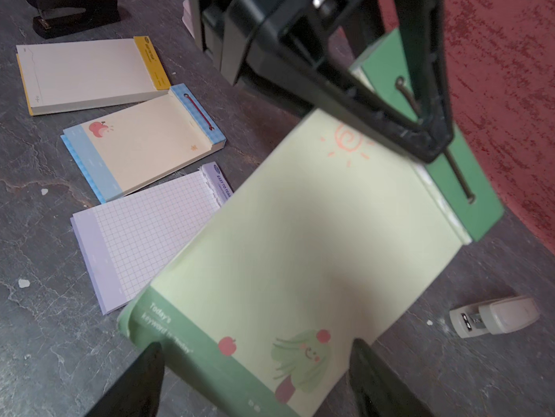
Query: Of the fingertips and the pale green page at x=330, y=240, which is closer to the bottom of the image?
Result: the fingertips
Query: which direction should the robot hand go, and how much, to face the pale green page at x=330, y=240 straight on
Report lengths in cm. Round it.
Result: right 3; up 3
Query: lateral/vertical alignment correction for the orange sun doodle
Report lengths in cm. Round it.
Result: right 4; up 6
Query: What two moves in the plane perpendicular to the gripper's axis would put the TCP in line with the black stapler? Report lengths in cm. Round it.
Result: left 22; up 15
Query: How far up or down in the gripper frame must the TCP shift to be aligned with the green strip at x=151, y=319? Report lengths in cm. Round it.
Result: up 1
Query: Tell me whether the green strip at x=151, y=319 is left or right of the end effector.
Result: left
